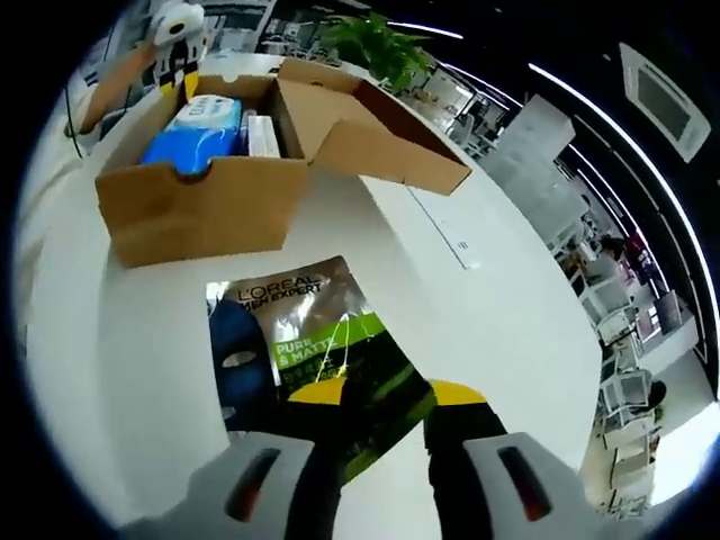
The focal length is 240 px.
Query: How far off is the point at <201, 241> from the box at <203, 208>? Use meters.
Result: about 0.034 m
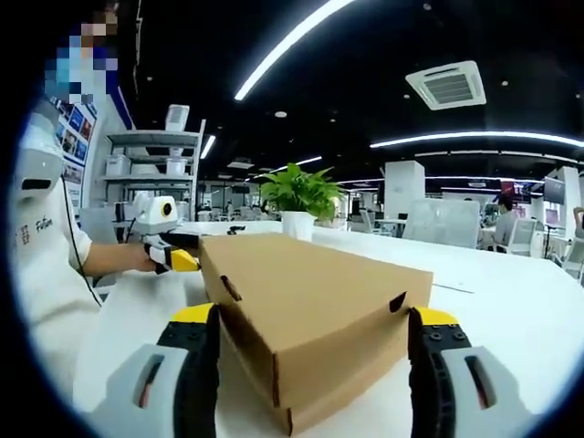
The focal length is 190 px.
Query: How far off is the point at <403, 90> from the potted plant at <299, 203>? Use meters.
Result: about 2.511 m
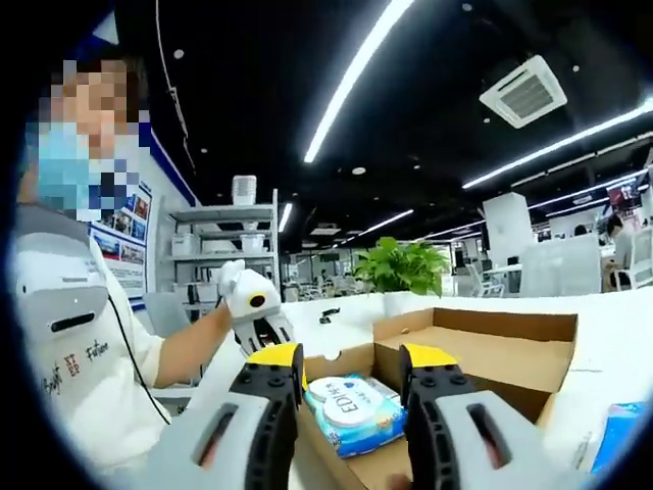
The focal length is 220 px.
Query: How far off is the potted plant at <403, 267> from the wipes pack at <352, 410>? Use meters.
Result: about 0.596 m
